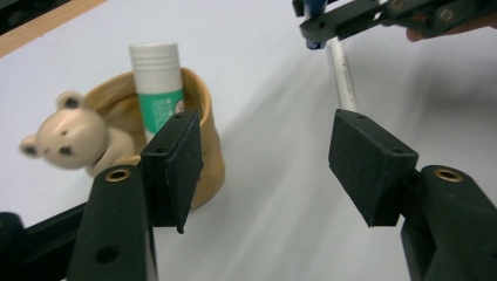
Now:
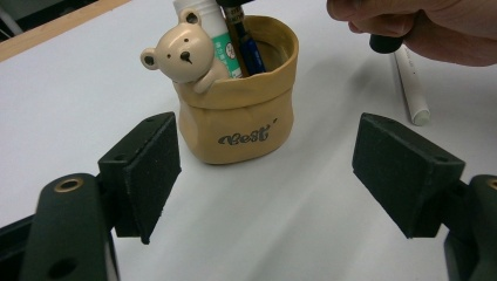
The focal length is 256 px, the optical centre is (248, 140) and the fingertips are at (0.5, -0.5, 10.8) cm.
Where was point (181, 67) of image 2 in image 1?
[65, 159]
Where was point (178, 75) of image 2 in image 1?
[66, 165]
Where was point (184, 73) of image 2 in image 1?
[72, 164]
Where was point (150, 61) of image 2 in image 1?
[32, 151]
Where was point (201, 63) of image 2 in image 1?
[88, 152]
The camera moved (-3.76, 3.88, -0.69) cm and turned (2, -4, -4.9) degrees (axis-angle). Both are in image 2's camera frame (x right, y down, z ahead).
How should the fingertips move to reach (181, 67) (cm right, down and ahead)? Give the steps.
Match in image 1: (65, 159)
Lens distortion: small
Without the rotation = (65, 159) rotated by (-2, 4, 4.9) degrees = (89, 153)
Shift in x = 89 - 181 = -92 px
Pixels from centre = 89 - 248 = -159 px
Depth = (focal length · move right - pixels from centre · move ahead) / shift = (256 · (-3.76) - (-159) · (-0.69)) / (-92) = (-962.56 - 109.71) / (-92) = -1072.27 / (-92) = 11.7 cm
Right of the camera = (x - centre x) · depth / focal length = (181 - 248) · 11.7 / 256 = -3.1 cm
Down from the camera = (y - centre y) · depth / focal length = (67 - 140) · 11.7 / 256 = -3.3 cm
From the fingertips = (right, down, depth) - fingertips = (-3.1, -3.3, 11.7) - (0.5, -0.5, 10.8) = (-3.6, -2.8, 0.9) cm
Would the fingertips close on that exact spot? no
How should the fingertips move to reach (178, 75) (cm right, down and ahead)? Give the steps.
Match in image 1: (66, 165)
Lens distortion: small
Without the rotation = (66, 165) rotated by (-2, 4, 4.9) degrees = (89, 158)
Shift in x = 89 - 178 = -89 px
Pixels from centre = 89 - 248 = -159 px
Depth = (focal length · move right - pixels from centre · move ahead) / shift = (256 · (-3.76) - (-159) · (-0.69)) / (-89) = (-962.56 - 109.71) / (-89) = -1072.27 / (-89) = 12.0 cm
Right of the camera = (x - centre x) · depth / focal length = (178 - 248) · 12.0 / 256 = -3.3 cm
Down from the camera = (y - centre y) · depth / focal length = (75 - 140) · 12.0 / 256 = -3.0 cm
From the fingertips = (right, down, depth) - fingertips = (-3.3, -3.0, 12.0) - (0.5, -0.5, 10.8) = (-3.8, -2.5, 1.2) cm
Would the fingertips close on that exact spot? no
